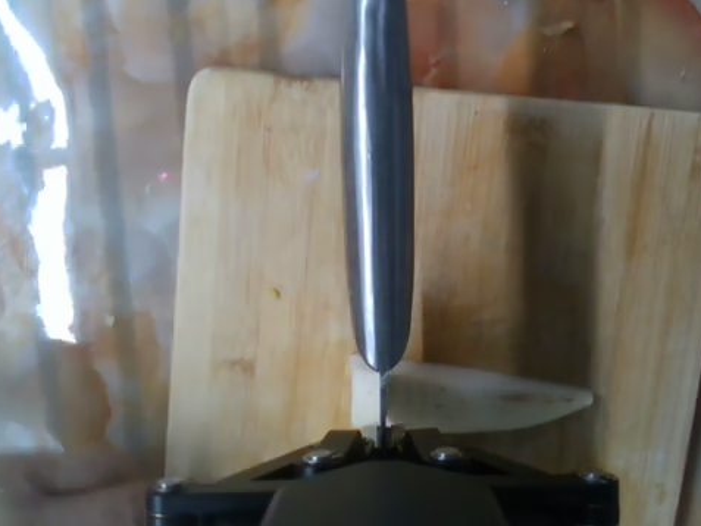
Q: Pixel (69, 179) is how far from the camera? (in cm) Just the number.
A: 31.8
Q: Verify: pixel (58, 337) has smaller depth from the camera than pixel (512, 263).
A: no
Q: depth of pixel (30, 25)
(in cm) Just the number.
A: 31.0
Q: Is pixel (240, 184) more than 17 cm from where the picture was taken?
A: yes
